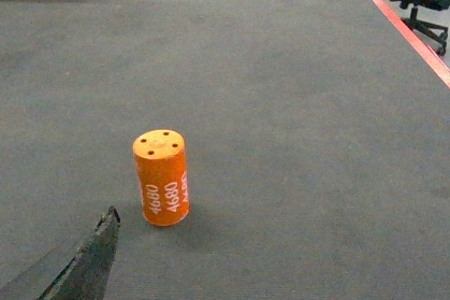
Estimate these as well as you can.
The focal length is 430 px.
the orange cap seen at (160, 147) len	90 mm
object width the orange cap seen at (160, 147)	41 mm
